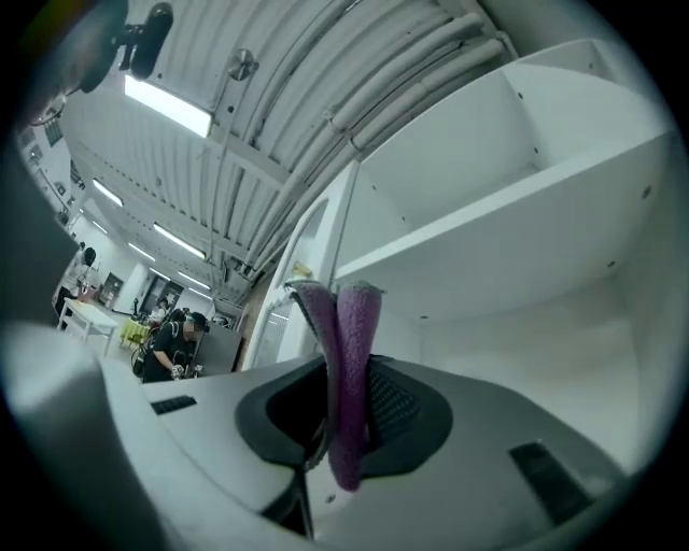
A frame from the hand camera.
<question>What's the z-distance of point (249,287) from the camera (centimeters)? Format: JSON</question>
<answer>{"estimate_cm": 360.1}</answer>
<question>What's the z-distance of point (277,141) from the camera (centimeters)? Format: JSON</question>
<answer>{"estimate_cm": 117.6}</answer>
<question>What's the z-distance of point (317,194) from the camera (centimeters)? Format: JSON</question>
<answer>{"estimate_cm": 118.9}</answer>
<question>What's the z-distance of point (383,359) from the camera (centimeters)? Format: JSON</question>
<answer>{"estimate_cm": 9.0}</answer>
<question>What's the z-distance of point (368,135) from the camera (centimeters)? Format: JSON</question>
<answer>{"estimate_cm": 75.4}</answer>
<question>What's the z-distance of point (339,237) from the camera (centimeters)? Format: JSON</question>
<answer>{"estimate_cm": 24.1}</answer>
